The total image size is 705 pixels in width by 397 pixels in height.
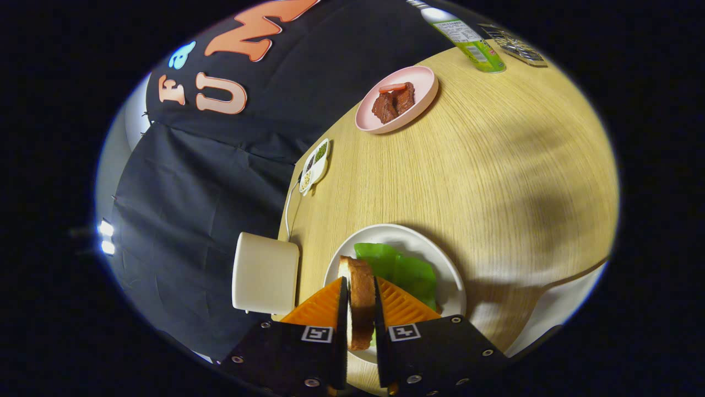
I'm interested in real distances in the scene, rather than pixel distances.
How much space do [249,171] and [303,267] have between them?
2.730 feet

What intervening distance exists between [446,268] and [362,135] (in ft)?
1.13

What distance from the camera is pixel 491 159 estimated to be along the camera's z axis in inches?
5.63

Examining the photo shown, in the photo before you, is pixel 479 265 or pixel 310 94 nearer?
pixel 479 265

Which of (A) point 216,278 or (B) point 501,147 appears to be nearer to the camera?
(B) point 501,147

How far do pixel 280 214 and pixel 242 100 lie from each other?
755mm

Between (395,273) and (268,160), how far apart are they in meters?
1.03

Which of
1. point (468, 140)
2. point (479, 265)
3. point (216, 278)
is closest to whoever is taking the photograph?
point (479, 265)

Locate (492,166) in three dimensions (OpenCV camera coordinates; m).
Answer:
(0.136, -0.045, 0.141)

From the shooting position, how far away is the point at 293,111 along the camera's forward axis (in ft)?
2.03

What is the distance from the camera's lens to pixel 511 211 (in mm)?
116

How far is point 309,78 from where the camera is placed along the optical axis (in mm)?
435

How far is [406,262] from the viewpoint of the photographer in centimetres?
16.1

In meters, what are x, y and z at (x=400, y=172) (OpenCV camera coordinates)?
(0.061, -0.055, 0.248)

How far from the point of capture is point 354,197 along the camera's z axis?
31.8 cm

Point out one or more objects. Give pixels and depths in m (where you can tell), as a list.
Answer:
- metal rack (515, 47)
- small white divided dish (315, 165): 0.492 m
- pink tray (421, 82): 0.255 m
- cream toaster (265, 273): 0.328 m
- leafy greens (405, 270): 0.157 m
- white plate (446, 270)

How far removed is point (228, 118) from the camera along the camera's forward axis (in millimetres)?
627

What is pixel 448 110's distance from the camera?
201mm
